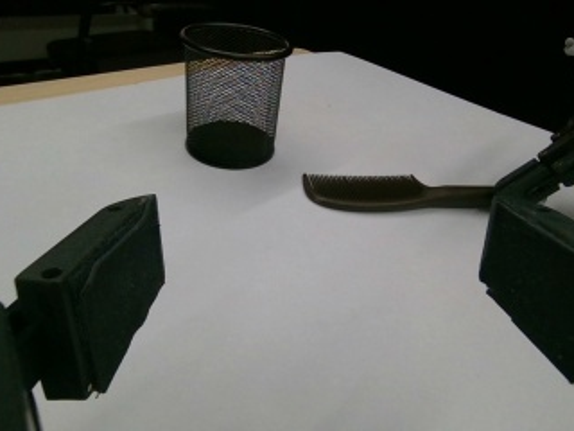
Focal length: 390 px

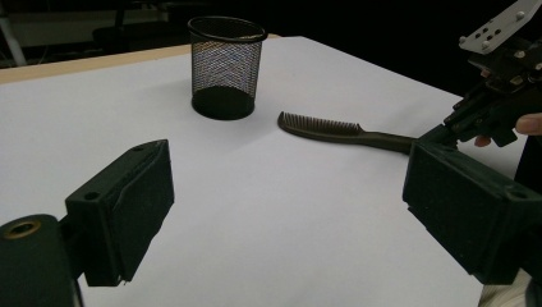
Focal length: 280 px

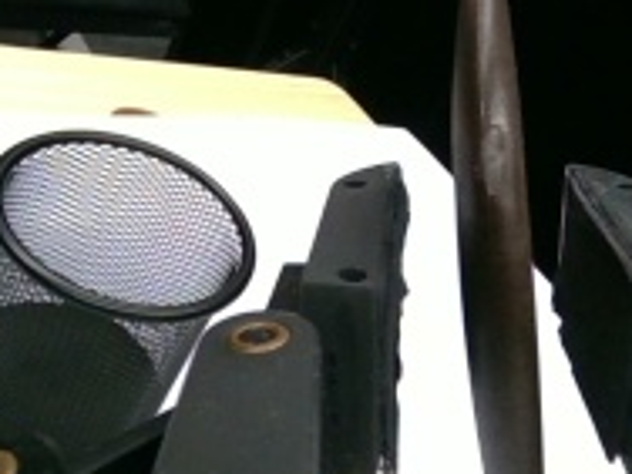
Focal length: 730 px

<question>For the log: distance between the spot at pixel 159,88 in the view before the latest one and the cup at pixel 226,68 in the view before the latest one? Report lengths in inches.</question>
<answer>5.2</answer>
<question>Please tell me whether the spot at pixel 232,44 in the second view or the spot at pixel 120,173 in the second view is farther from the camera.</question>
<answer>spot at pixel 232,44 in the second view</answer>
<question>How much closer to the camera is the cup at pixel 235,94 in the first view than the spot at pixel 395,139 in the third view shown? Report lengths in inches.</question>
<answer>13.5</answer>
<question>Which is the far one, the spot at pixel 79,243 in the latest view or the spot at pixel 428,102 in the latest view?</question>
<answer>spot at pixel 428,102 in the latest view</answer>
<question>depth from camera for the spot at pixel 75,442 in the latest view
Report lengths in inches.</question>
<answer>11.1</answer>
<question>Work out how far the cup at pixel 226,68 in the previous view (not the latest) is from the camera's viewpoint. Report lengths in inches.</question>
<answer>11.9</answer>
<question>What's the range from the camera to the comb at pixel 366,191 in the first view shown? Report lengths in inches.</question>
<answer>13.1</answer>
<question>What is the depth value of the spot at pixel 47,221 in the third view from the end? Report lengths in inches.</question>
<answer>10.4</answer>
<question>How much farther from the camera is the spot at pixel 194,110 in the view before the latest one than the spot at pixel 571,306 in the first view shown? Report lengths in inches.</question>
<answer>11.0</answer>
